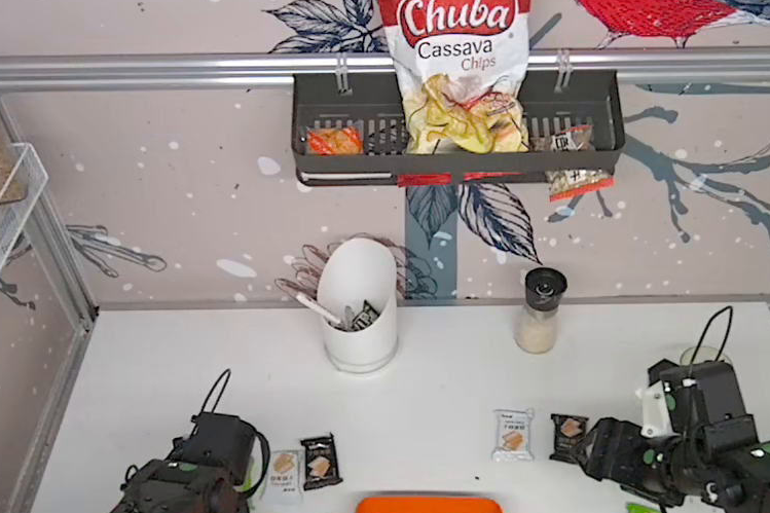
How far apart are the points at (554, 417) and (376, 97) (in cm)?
50.0
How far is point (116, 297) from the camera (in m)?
1.253
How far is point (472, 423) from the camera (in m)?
1.068
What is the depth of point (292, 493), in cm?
99.5
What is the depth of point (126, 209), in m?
1.134
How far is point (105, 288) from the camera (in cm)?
123.8
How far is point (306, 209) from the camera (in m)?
1.141
